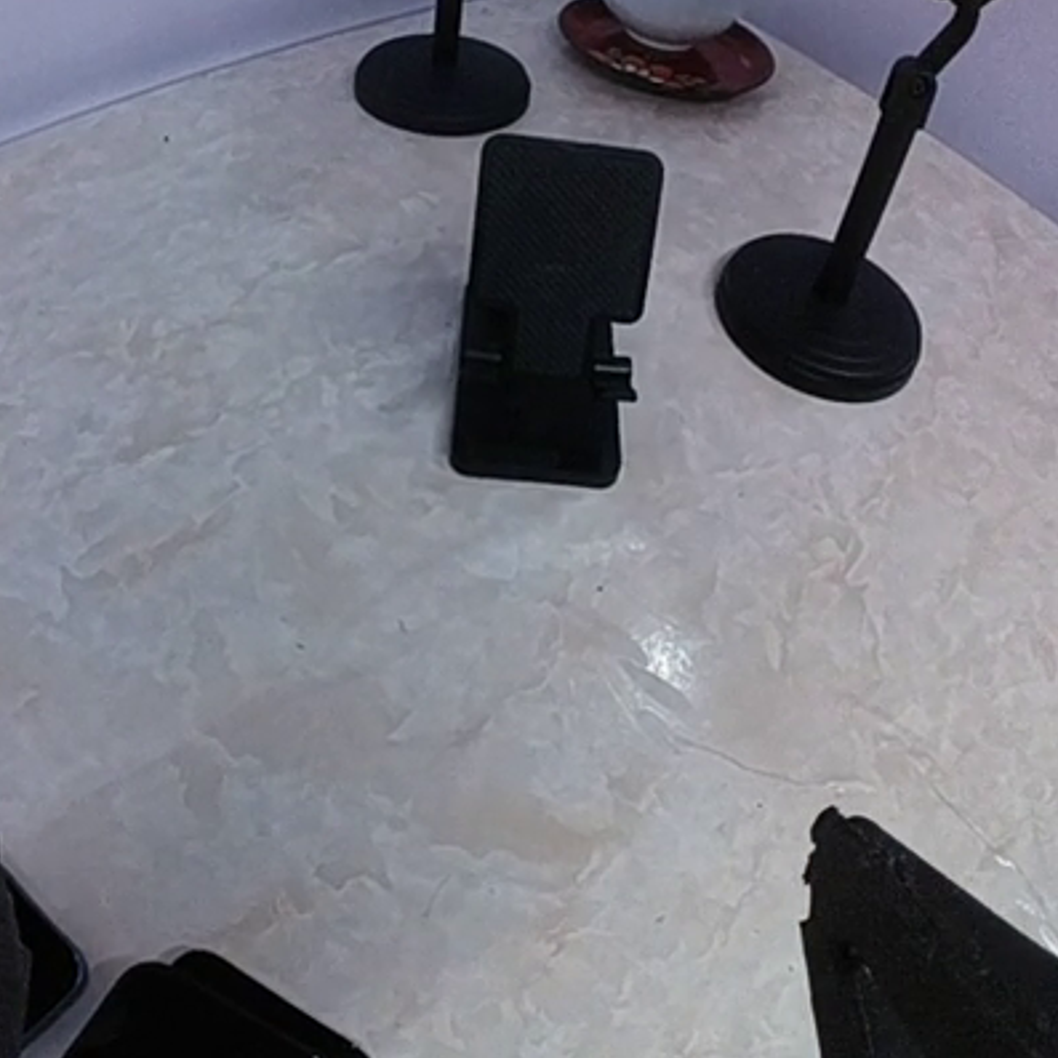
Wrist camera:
Teleop here, how wide is the black folding phone stand seen at (566, 217) so I can set the jaws? In centimeters, please. Leave out the unit.
Answer:
6.4
Give me the longest visible dimension of the black folding phone stand seen at (566, 217). In centimeters, please. Leave out the unit.
Answer:
13.4
Checking: how far is the black folding phone stand seen at (566, 217) from my camera right now? In centimeters, please. Leave out the unit.
Answer:
34.1
